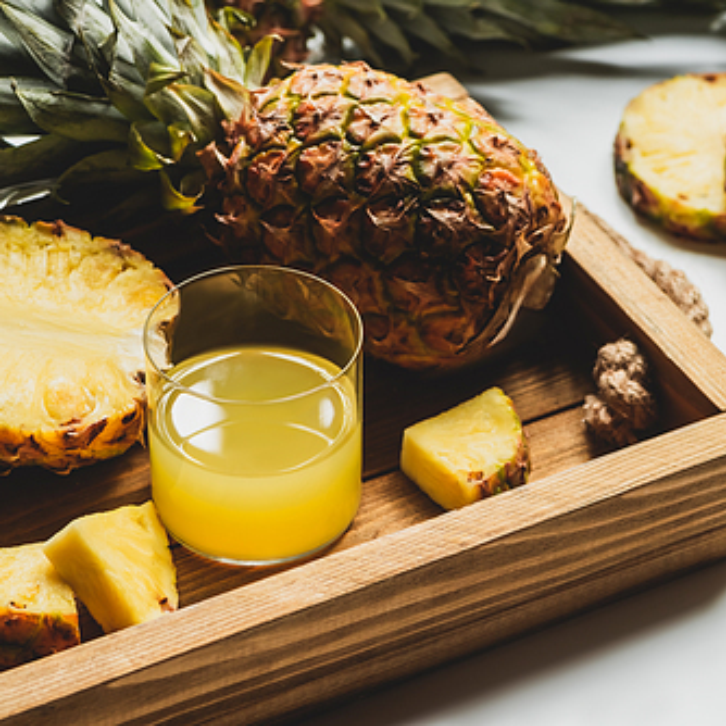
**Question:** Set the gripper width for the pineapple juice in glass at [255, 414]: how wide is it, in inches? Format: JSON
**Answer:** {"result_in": 3.1}

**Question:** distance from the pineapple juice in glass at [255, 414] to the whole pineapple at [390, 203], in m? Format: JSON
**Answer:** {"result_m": 0.111}

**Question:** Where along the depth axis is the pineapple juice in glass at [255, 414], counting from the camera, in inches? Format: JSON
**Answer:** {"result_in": 25.1}

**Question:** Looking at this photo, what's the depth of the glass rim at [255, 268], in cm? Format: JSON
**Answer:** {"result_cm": 67.2}

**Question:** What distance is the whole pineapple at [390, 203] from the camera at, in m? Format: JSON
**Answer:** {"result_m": 0.700}

